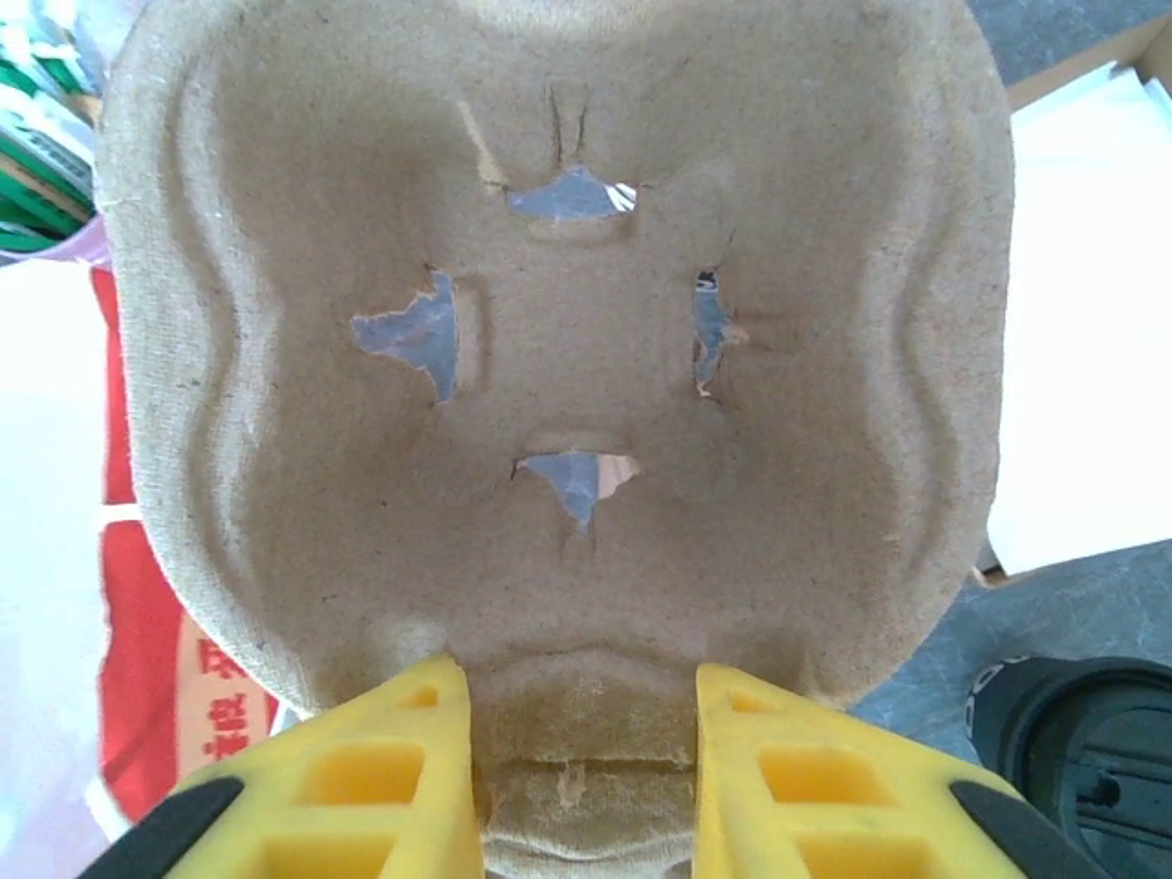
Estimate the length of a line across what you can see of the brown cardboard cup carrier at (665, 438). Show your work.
Physical span ~ 10.2 cm
Opposite edges: (132, 438), (995, 438)
Span in pixels = 995 - 132 = 863 px
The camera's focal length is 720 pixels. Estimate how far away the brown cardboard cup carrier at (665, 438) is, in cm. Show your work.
Depth = focal length * physical span / span in pixels = 720 * 10.2 / 863 = 8.5 cm
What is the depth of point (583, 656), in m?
0.090
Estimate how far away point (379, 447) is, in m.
0.111
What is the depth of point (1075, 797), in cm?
24.4
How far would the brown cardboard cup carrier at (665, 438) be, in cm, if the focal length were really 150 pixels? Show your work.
Depth = focal length * physical span / span in pixels = 150 * 10.2 / 863 = 1.8 cm
